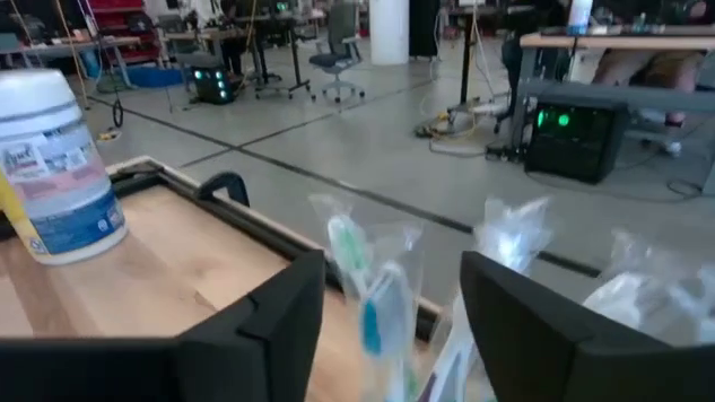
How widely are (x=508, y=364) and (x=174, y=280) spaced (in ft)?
1.36

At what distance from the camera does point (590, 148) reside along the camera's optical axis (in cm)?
230.2

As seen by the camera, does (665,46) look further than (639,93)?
No

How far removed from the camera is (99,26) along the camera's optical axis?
536.0cm

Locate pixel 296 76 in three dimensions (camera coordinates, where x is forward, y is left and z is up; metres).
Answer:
(5.134, 0.850, 1.743)

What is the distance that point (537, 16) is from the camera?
274.3 centimetres

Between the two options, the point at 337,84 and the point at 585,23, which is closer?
the point at 585,23

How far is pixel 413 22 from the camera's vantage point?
6016 mm

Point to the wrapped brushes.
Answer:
(375, 279)

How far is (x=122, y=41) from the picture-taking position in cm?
522.6

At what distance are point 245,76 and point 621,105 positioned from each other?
4.51 m

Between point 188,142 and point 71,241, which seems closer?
point 71,241

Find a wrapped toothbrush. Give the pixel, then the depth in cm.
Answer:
(360, 260), 18.5 cm

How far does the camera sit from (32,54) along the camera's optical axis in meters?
4.79

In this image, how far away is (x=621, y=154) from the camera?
8.997ft

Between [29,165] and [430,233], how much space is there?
179.1 centimetres

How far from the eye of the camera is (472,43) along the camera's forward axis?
10.204 feet

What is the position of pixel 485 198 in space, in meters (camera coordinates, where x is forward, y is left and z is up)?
(2.308, -0.803, 0.018)

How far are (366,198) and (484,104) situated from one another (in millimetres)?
1937
